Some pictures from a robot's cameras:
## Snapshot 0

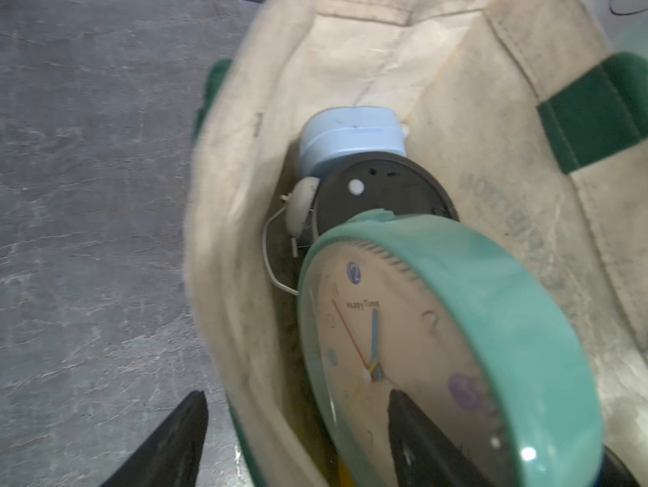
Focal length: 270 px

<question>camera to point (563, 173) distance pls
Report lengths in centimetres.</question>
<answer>16.0</answer>
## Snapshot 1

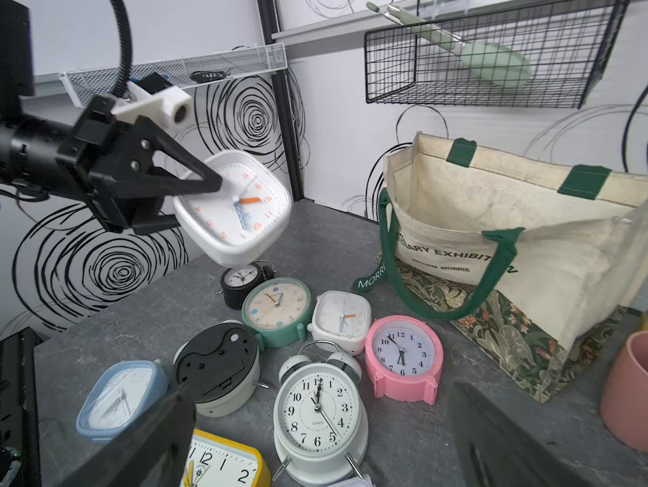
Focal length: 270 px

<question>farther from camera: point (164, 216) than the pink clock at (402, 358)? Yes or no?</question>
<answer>no</answer>
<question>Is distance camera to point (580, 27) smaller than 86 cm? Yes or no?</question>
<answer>yes</answer>
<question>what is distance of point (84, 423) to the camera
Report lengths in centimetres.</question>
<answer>34.4</answer>
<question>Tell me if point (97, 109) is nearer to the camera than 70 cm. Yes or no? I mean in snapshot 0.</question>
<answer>yes</answer>
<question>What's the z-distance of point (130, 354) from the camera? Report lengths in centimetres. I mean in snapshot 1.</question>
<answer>46.9</answer>
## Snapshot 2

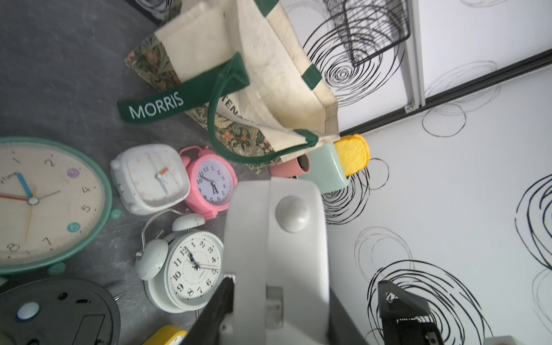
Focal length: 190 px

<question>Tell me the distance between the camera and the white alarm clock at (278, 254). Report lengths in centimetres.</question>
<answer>6.9</answer>
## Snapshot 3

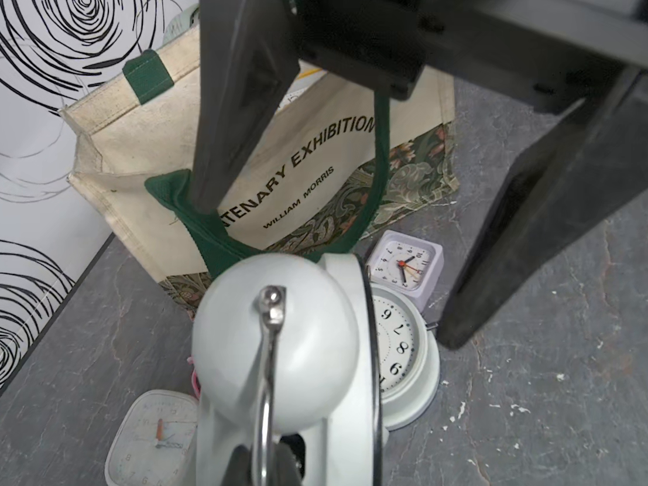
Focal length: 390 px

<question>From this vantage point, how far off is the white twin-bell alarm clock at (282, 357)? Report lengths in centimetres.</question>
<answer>10.2</answer>
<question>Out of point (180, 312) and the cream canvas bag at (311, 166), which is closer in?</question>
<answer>cream canvas bag at (311, 166)</answer>
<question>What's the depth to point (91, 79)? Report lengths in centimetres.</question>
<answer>56.2</answer>
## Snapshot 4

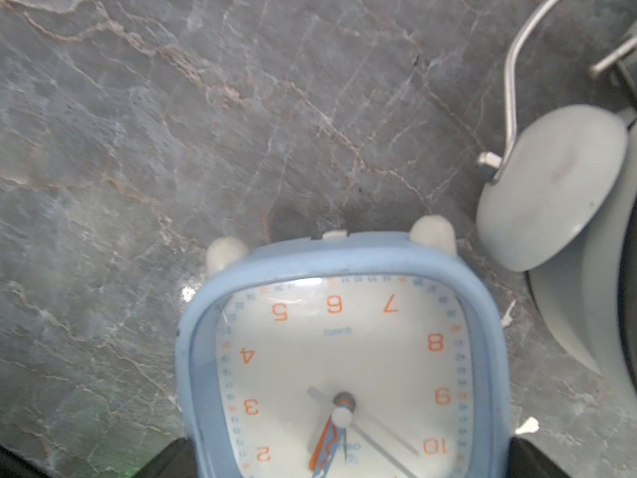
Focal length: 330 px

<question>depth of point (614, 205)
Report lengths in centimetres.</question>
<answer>7.5</answer>
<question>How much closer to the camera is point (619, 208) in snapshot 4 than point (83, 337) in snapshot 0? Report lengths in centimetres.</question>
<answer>16.5</answer>
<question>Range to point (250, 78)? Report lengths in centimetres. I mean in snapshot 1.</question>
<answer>73.3</answer>
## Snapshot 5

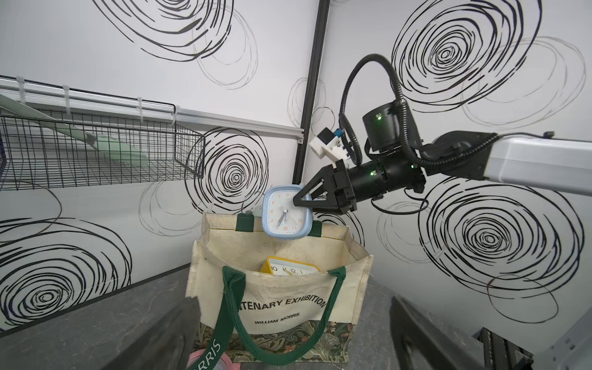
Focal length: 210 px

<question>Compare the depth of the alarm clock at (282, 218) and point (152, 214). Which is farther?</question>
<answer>point (152, 214)</answer>
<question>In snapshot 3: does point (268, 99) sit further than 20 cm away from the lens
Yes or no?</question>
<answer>no</answer>
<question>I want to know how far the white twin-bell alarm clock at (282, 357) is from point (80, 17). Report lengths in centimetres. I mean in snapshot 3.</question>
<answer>65.2</answer>
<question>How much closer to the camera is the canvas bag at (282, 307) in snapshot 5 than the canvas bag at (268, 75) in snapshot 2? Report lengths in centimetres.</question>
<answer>5.2</answer>
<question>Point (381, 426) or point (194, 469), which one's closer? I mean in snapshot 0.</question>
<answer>point (194, 469)</answer>
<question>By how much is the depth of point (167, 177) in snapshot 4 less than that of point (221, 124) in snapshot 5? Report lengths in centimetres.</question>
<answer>48.0</answer>
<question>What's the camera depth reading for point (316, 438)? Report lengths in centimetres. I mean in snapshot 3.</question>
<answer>11.0</answer>
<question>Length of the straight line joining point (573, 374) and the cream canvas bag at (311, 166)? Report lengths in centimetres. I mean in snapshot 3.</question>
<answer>25.8</answer>
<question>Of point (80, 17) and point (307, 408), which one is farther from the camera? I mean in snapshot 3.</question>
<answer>point (80, 17)</answer>
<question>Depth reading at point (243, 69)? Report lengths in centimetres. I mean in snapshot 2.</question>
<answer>23.8</answer>
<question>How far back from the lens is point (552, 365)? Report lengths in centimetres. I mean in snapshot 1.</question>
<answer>31.6</answer>
